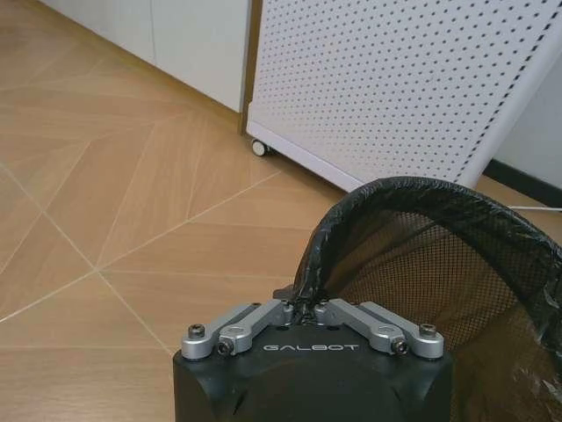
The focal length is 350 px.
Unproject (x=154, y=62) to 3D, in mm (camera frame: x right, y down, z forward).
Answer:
(-421, -508, 1144)

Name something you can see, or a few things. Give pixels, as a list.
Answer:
- bin (439, 255)

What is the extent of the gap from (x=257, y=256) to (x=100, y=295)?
290 mm

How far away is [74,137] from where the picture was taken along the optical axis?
0.91 m

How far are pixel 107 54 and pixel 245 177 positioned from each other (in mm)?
892

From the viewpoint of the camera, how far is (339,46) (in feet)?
2.22

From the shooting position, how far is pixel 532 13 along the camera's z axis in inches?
18.69

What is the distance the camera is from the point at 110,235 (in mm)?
685

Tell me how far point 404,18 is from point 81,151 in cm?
78.6

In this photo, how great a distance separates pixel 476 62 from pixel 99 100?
40.22 inches

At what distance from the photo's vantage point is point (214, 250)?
27.48 inches

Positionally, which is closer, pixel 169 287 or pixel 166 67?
pixel 169 287

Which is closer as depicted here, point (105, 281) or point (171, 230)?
point (105, 281)

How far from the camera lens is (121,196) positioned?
0.77 metres

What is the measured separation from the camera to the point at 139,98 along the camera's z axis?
1116 millimetres

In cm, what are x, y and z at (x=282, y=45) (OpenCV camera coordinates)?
(0.1, -37.7, 76.3)

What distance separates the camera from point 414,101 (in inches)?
24.73

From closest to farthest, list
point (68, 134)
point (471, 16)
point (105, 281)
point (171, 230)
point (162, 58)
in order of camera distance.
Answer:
point (471, 16)
point (105, 281)
point (171, 230)
point (68, 134)
point (162, 58)
